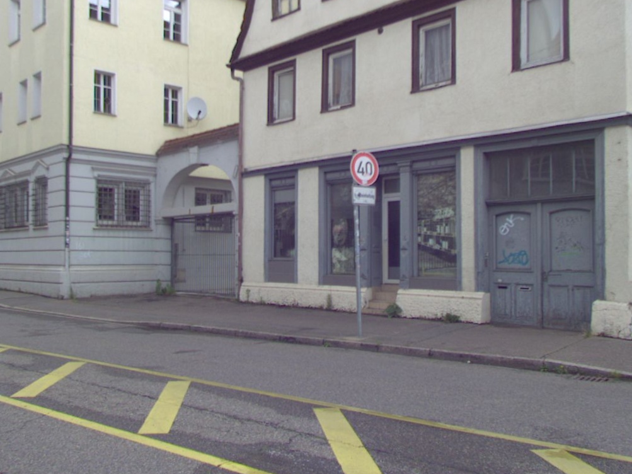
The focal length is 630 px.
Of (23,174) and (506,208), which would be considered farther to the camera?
(23,174)

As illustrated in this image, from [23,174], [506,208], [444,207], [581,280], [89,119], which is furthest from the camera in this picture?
[23,174]

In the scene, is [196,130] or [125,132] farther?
[196,130]

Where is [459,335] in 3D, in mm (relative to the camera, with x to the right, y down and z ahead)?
(2483, 1678, 11217)

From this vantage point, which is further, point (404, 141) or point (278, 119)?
point (278, 119)

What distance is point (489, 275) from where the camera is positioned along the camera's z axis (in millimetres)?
12691

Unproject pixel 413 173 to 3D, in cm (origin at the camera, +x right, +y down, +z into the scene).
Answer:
(210, -136, 1391)

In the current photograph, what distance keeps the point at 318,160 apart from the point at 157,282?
7.79m

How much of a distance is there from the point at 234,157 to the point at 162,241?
14.7ft

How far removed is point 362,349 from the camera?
34.1ft

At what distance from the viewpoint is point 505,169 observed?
1363cm

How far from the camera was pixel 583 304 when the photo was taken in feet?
37.9

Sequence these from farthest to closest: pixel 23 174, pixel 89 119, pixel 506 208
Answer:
pixel 23 174 → pixel 89 119 → pixel 506 208

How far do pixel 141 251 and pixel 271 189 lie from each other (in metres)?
5.93

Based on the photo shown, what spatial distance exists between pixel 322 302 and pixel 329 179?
2.91 metres

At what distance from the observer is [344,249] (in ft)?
50.4

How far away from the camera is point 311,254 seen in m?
15.7

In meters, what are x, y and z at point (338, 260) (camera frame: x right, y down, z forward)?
(0.52, 0.54, 15.50)

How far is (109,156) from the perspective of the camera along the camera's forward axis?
19557 mm

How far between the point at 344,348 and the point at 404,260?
150 inches

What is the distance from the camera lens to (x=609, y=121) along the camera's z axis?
11.1 metres

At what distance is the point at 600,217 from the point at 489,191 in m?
2.21

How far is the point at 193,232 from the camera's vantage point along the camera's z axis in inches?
861
